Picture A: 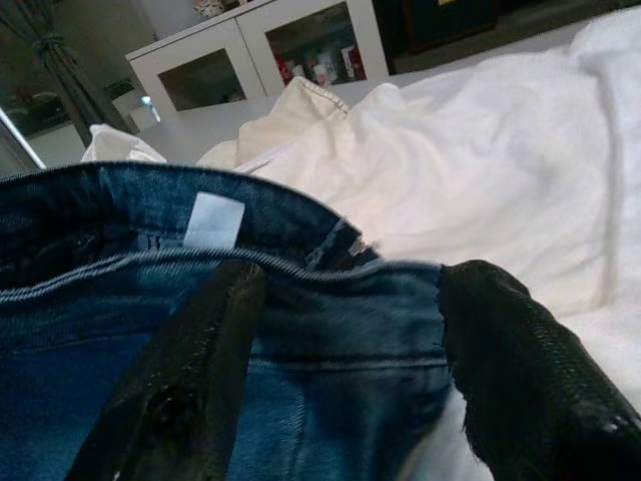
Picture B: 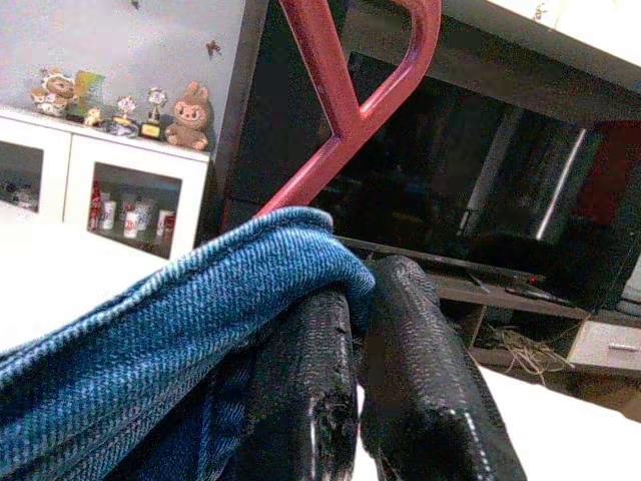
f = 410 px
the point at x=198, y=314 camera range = 6.2 centimetres
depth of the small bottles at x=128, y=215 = 121.6 centimetres
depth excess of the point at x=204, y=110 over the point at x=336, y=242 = 130.6 centimetres
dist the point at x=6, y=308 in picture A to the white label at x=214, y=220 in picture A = 7.7 centimetres
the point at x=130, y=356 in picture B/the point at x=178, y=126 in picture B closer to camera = The point at x=130, y=356 in picture B
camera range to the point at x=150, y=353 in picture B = 6.0 centimetres
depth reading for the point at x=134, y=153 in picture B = 111.5 centimetres
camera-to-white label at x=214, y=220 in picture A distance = 17.0 centimetres
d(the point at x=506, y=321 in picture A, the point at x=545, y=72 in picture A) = 39.3 centimetres
